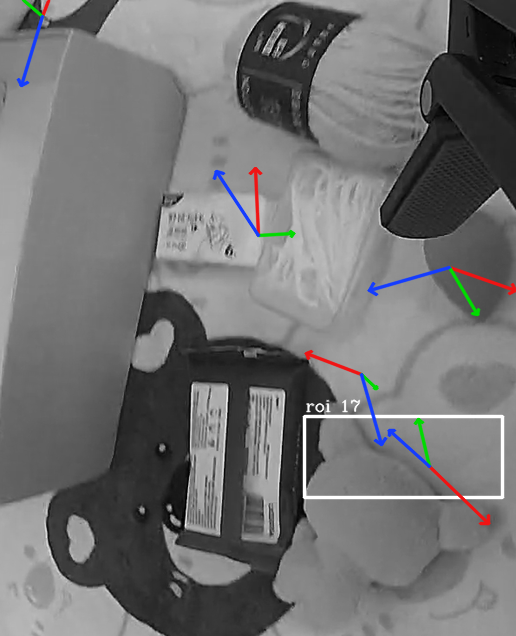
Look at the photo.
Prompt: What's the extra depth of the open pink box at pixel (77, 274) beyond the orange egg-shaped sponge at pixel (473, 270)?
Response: 0.078 meters

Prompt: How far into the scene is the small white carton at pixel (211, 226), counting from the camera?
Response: 0.384 meters

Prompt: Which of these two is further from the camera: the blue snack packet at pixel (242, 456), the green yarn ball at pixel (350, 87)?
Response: the blue snack packet

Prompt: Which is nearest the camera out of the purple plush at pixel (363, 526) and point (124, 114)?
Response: the purple plush at pixel (363, 526)

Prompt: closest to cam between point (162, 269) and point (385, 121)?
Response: point (385, 121)

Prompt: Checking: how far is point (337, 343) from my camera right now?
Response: 0.355 meters

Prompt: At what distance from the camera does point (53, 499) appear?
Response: 0.483 meters

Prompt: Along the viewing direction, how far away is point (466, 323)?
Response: 0.312 meters

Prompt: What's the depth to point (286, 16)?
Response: 0.298 meters

